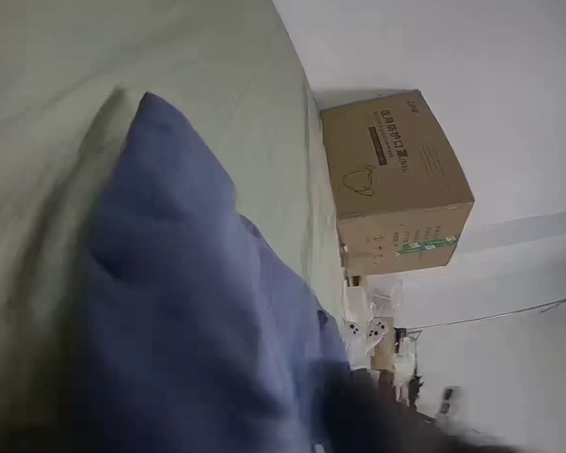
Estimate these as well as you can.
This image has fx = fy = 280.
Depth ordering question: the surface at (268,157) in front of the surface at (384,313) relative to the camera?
yes
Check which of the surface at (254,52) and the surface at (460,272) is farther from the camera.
surface at (460,272)
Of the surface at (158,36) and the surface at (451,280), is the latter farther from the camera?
yes
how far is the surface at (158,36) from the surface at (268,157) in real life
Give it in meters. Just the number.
0.16
